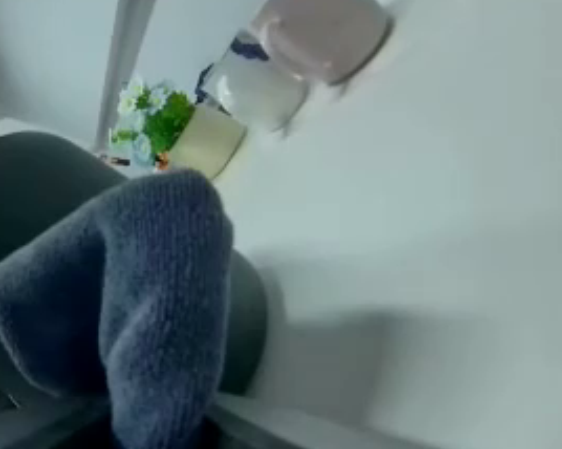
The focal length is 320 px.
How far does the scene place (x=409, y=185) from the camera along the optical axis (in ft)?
0.49

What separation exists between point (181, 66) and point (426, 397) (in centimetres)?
241.6

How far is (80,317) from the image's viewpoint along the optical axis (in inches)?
3.20

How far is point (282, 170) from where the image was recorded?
0.28 metres

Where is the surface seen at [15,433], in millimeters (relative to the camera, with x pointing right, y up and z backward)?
(-59, -53, -49)

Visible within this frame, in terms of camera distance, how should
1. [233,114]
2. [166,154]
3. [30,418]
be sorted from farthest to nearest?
[166,154] > [233,114] > [30,418]

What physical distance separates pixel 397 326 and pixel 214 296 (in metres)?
0.07

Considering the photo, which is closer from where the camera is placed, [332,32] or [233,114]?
[332,32]

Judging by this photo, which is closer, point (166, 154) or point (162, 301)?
point (162, 301)

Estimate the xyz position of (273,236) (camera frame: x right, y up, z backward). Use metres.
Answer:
(-0.005, -0.008, -0.224)

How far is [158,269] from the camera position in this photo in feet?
0.25

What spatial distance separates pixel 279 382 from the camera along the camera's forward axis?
13.3cm

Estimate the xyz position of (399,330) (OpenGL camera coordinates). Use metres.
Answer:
(0.041, -0.034, -0.110)

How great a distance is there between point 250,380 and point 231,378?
0.01 m

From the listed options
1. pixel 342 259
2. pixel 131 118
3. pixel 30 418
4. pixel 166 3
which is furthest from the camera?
pixel 166 3

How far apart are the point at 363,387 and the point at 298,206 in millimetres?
134

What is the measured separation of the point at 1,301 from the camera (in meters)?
0.07

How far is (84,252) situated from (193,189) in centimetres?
3.7

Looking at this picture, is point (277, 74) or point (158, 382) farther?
point (277, 74)

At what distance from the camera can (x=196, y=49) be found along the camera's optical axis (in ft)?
6.24

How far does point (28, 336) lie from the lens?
0.07 m

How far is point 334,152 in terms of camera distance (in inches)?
8.84

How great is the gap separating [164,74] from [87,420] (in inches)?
101.57
